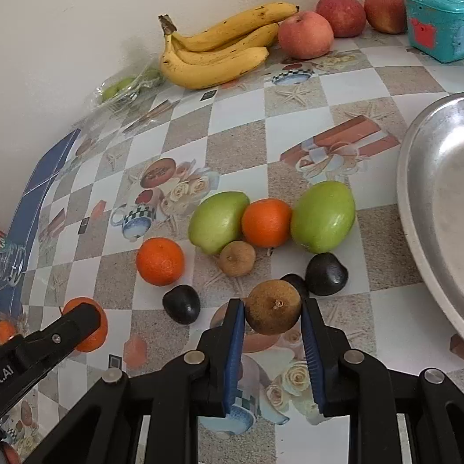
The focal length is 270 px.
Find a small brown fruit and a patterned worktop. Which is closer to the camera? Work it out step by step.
Small brown fruit: pixel (273, 307), depth: about 11.4 cm
Patterned worktop: pixel (363, 81), depth: about 24.4 cm
Depths: 11.4 < 24.4
Answer: small brown fruit
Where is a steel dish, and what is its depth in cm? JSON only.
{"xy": [416, 208], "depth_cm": 15.3}
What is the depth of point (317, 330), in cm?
9.1
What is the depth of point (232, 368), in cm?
7.7
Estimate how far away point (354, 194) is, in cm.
19.6
